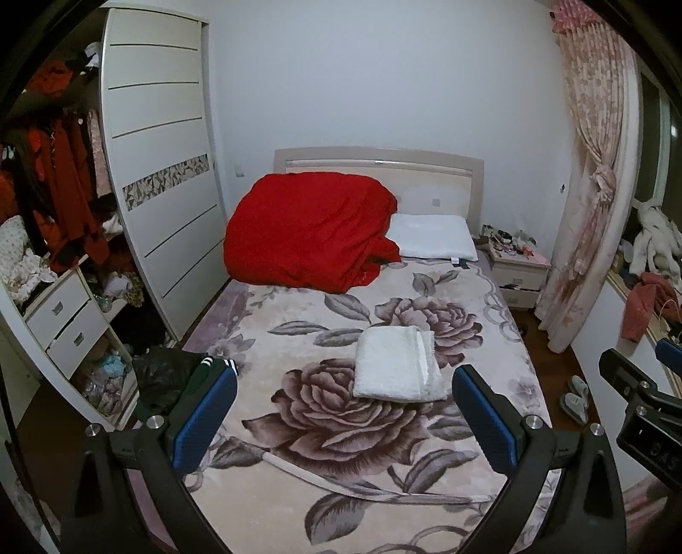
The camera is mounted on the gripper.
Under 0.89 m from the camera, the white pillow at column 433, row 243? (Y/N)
N

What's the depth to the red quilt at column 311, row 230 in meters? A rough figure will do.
1.2 m

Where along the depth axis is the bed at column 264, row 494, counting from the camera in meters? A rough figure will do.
0.5 m

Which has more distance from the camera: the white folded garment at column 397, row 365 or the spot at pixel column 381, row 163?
the spot at pixel column 381, row 163

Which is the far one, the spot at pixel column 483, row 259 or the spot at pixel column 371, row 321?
the spot at pixel column 483, row 259

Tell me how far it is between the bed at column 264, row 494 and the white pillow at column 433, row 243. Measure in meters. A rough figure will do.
1.4 m

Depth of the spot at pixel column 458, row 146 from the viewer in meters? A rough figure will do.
1.3 m

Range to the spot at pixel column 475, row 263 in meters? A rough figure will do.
1.3 m

